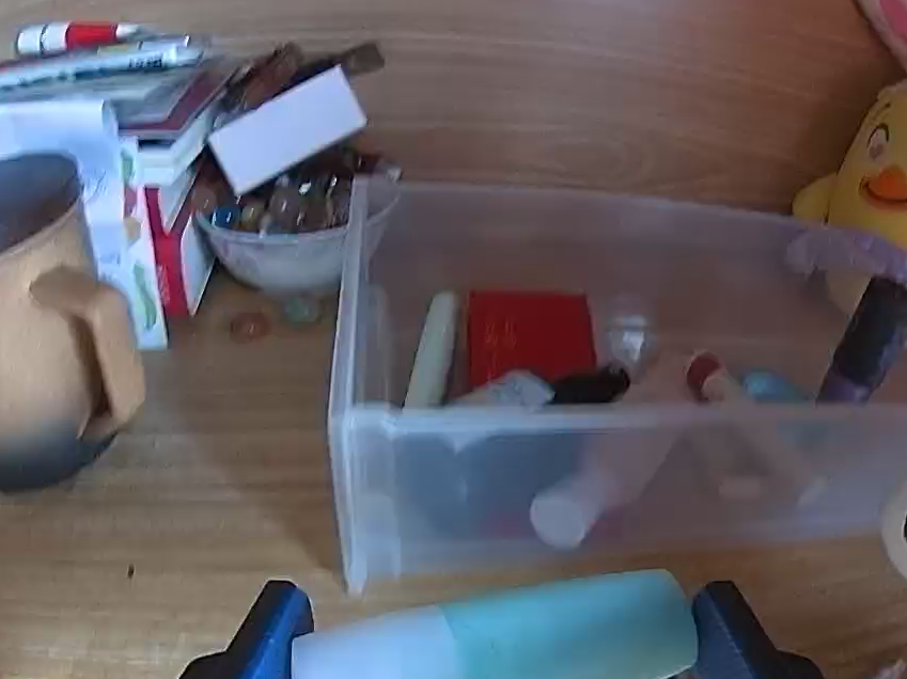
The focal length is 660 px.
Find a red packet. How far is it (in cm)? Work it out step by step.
Position in the image: (542, 333)
Edge pixels: (466, 340), (592, 336)
Size in the image = sqrt((592 - 466)**2 + (340 - 336)**2) = 126 px
Physical size ~ 5.6 cm
Distance from the camera = focal length * physical size / size in the image = 660 * 5.6 / 126 = 29.3 cm
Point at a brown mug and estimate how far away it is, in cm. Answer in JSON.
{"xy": [19, 344], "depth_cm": 17.7}
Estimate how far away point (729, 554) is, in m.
0.241
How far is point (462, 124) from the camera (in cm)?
36.3
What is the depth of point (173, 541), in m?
0.215
